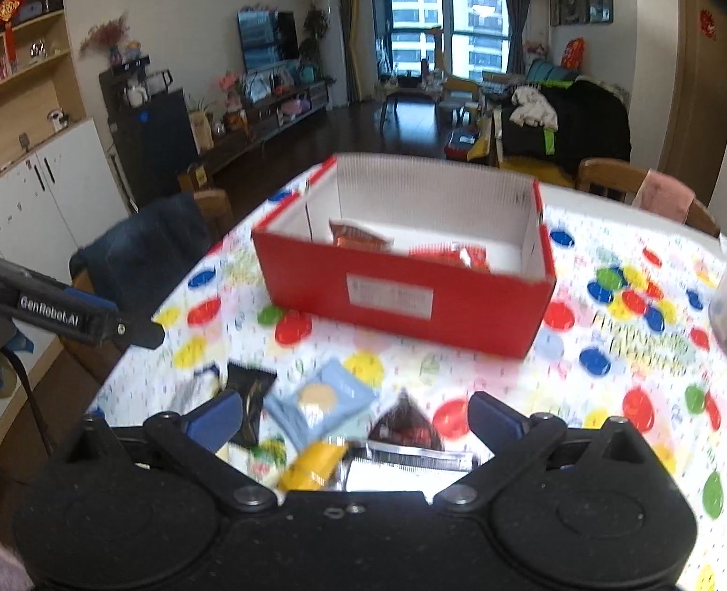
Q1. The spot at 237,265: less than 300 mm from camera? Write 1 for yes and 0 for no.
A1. 0

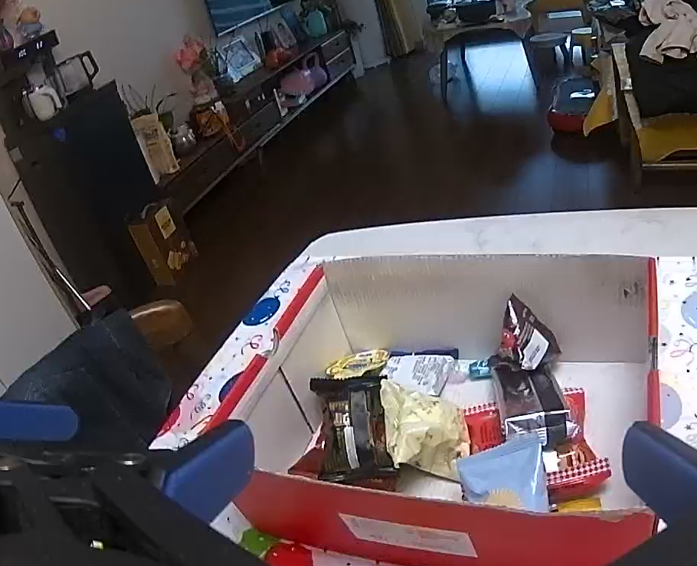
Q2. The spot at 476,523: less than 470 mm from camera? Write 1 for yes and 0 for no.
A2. 1

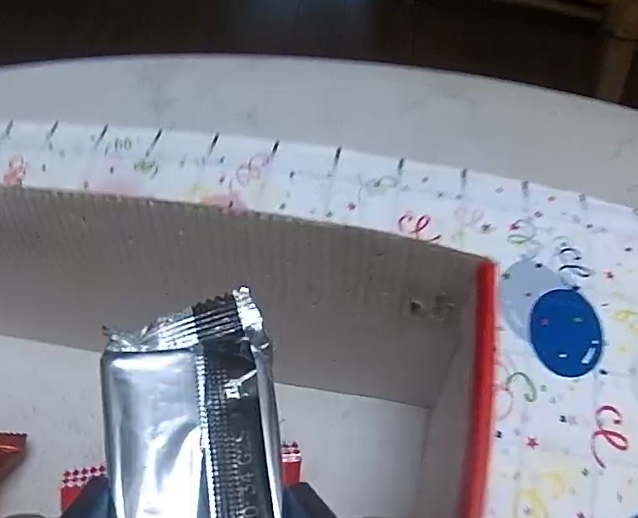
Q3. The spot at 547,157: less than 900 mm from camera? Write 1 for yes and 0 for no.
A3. 1

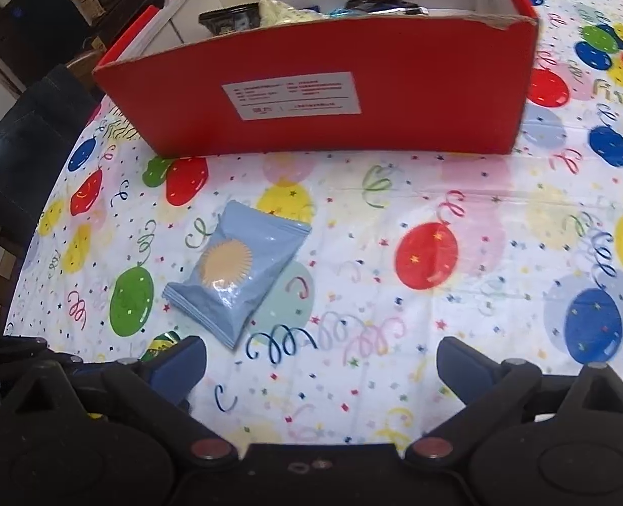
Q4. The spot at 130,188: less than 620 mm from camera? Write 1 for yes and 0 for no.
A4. 1

